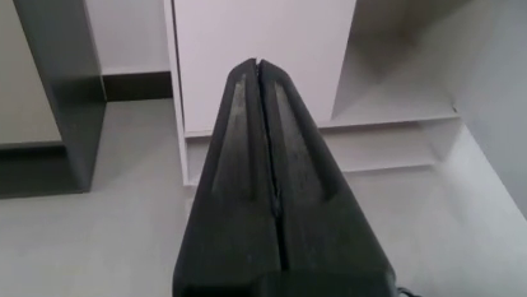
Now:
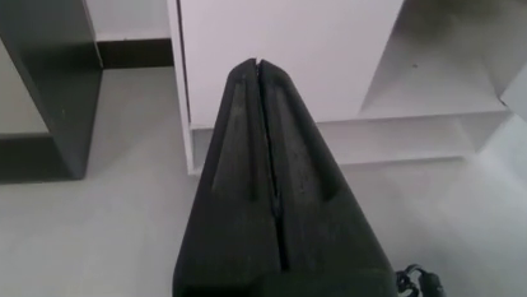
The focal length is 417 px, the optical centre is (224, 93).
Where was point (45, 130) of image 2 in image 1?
[58, 139]
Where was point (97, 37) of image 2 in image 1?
[103, 71]
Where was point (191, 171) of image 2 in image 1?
[187, 182]
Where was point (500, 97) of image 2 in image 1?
[453, 105]
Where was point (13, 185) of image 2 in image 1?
[24, 199]
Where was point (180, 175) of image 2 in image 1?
[176, 187]
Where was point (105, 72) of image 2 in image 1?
[108, 104]
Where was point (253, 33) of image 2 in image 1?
[235, 46]
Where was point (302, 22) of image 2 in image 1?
[274, 35]
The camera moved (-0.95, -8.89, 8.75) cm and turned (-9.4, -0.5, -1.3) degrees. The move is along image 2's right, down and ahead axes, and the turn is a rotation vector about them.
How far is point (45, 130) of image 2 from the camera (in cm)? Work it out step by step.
Same point in image 1: (58, 139)
Lens distortion: small
Corrected for the turn = (58, 139) rotated by (9.4, 0.5, 1.3) degrees = (63, 67)
Shift in y = 67 − 130 = -63 px
Pixels from centre = 67 − 93 = -26 px
Depth = (focal length × move down − pixels from centre × move ahead) ÷ shift = (417 × (-8.89) − (-26) × 8.75) ÷ (-63) = (-3707.13 − (-227.5)) ÷ (-63) = -3479.63 ÷ (-63) = 55.2 cm
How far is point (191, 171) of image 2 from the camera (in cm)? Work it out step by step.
Same point in image 1: (187, 182)
Lens distortion: small
Corrected for the turn = (187, 182) rotated by (9.4, 0.5, 1.3) degrees = (190, 111)
Shift in y = 111 − 171 = -60 px
Pixels from centre = 111 − 93 = 18 px
Depth = (focal length × move down − pixels from centre × move ahead) ÷ shift = (417 × (-8.89) − 18 × 8.75) ÷ (-60) = (-3707.13 − 157.5) ÷ (-60) = -3864.63 ÷ (-60) = 64.4 cm
